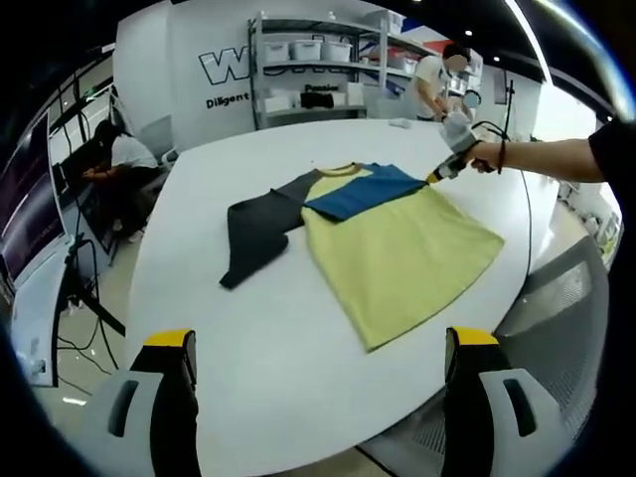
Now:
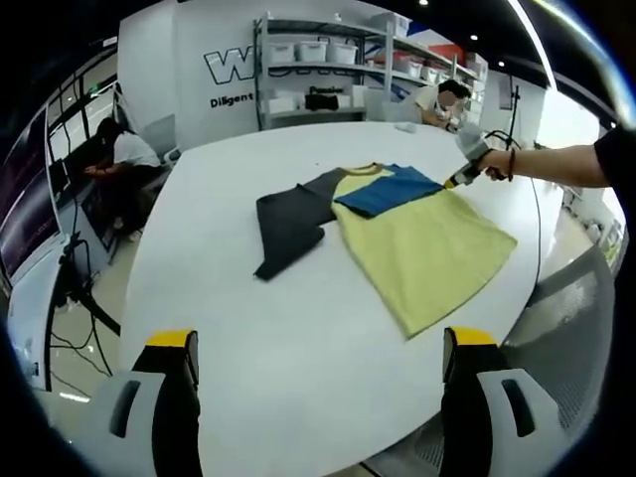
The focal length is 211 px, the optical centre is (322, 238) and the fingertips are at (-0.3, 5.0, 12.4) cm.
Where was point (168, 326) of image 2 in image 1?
[167, 326]
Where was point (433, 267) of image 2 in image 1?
[405, 272]
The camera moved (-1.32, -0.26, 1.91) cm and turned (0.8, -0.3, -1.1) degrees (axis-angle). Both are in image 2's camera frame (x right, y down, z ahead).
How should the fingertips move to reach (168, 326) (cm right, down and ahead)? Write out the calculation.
Match in image 1: (167, 326)
Lens distortion: too large to triangulate
Depth by eye ~ 20.6 cm
Right of the camera ~ -20.4 cm
Down from the camera ~ 11.6 cm
Offset = (right, down, depth) - fingertips = (-20.4, 11.6, 20.6) - (-0.3, 5.0, 12.4) = (-20.1, 6.6, 8.2) cm
Is that point where the fingertips would close? no
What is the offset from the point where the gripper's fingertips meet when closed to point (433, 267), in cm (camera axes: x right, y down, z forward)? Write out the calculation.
Match in image 1: (405, 272)
Lens distortion: too large to triangulate
Depth by eye ~ 28.4 cm
Right of the camera ~ 16.7 cm
Down from the camera ~ 4.4 cm
Offset = (right, down, depth) - fingertips = (16.7, 4.4, 28.4) - (-0.3, 5.0, 12.4) = (17.0, -0.6, 16.0) cm
Is that point where the fingertips would close? no
